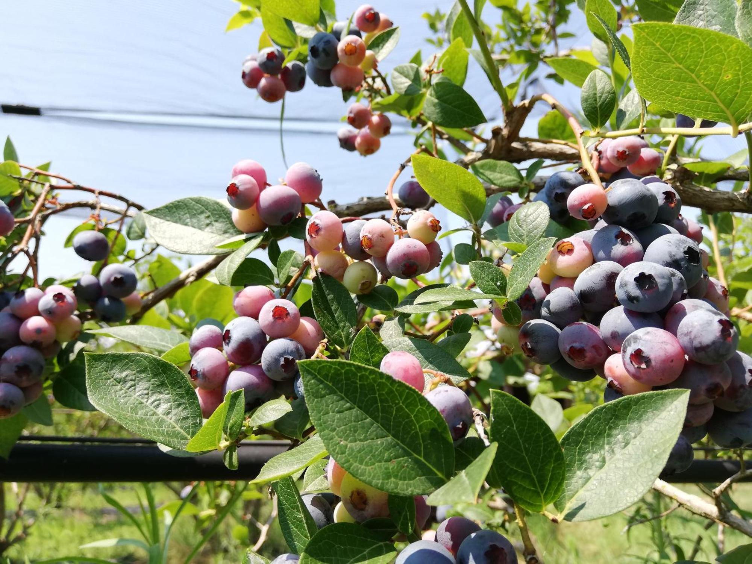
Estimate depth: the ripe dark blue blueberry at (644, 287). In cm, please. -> 17.6 cm
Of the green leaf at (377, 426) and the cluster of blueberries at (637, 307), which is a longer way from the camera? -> the cluster of blueberries
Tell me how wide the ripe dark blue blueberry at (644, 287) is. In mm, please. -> 15 mm
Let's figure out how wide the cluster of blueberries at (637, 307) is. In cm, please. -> 5.2 cm
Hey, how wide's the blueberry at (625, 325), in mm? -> 16 mm
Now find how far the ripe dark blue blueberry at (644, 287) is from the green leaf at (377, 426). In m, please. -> 0.081 m
